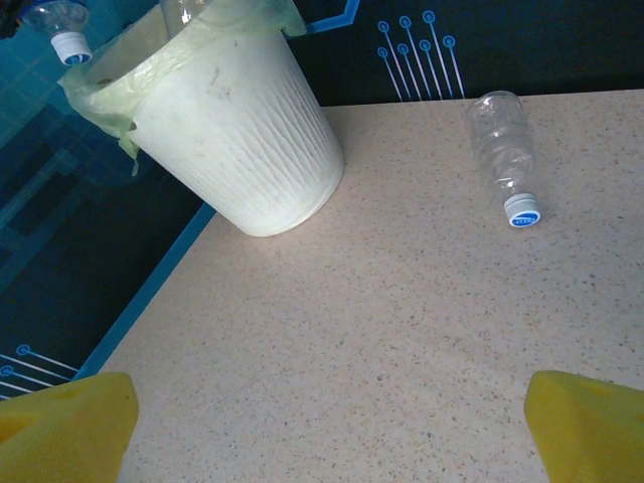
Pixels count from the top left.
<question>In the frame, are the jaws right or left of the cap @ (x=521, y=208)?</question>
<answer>left</answer>
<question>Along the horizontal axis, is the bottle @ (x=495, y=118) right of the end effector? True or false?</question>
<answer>true</answer>
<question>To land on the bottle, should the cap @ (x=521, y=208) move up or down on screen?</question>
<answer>up</answer>
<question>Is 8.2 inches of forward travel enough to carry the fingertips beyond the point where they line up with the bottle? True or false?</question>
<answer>false</answer>
